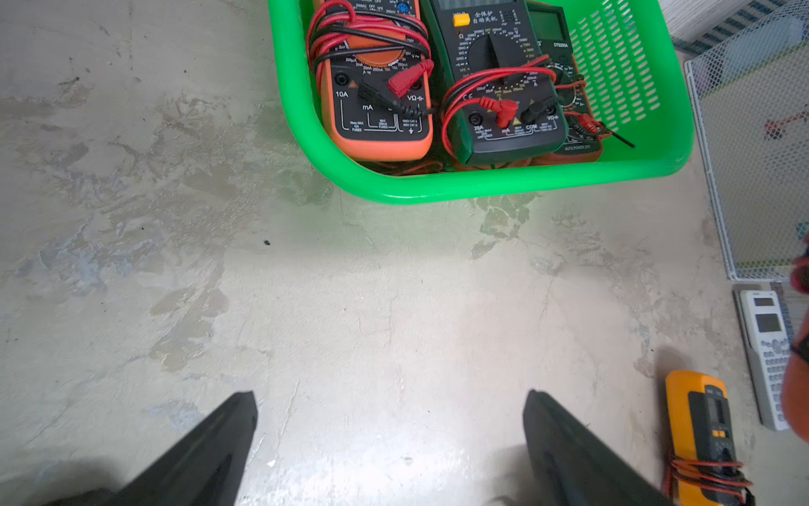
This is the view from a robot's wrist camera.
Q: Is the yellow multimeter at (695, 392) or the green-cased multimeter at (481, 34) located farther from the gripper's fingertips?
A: yellow multimeter
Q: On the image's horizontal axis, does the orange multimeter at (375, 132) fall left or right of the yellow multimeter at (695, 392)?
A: left
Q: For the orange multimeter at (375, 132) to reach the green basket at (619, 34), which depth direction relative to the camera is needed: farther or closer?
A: farther
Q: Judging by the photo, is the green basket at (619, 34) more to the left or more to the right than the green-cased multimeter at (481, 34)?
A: right
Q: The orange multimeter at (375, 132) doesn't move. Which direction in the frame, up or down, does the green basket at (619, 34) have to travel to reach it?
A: down
